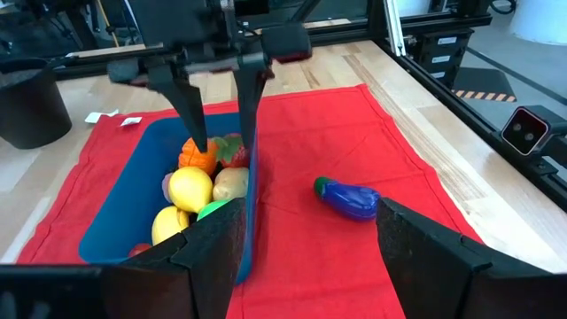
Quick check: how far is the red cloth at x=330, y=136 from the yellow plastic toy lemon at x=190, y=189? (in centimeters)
The distance is about 20.2 cm.
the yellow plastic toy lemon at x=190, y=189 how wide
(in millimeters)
Looks like 41 mm.
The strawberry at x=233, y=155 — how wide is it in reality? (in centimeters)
Somewhere near 3.1 cm.
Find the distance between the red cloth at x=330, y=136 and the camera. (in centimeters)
About 39.5 cm.
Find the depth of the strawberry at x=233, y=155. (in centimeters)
It's about 29.1 cm away.
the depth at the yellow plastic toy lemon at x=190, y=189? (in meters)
Around 0.279 m.
